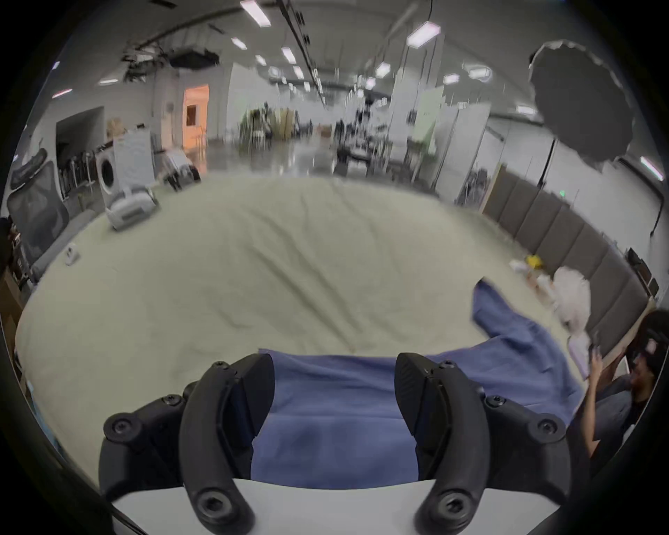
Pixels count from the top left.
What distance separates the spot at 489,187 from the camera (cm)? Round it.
approx. 93 centimetres
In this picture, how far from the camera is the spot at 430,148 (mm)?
approx. 2967 millimetres
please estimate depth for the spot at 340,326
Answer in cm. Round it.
approx. 27 centimetres
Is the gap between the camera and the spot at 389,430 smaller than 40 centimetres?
yes
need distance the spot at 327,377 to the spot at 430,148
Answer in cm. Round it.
approx. 404 centimetres
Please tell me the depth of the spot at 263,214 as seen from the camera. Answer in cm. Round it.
approx. 50 centimetres
